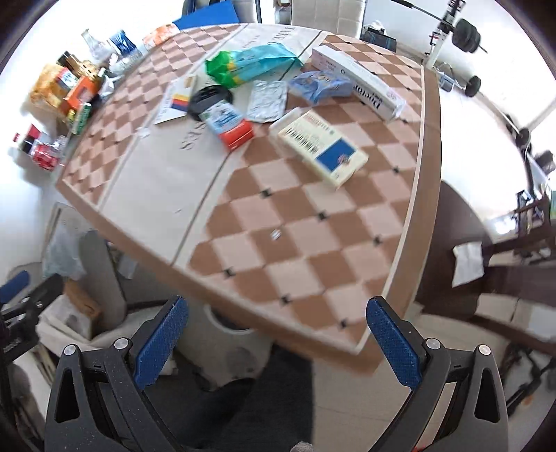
Point (442, 241) is farther from the camera than point (220, 135) by 0.309 m.
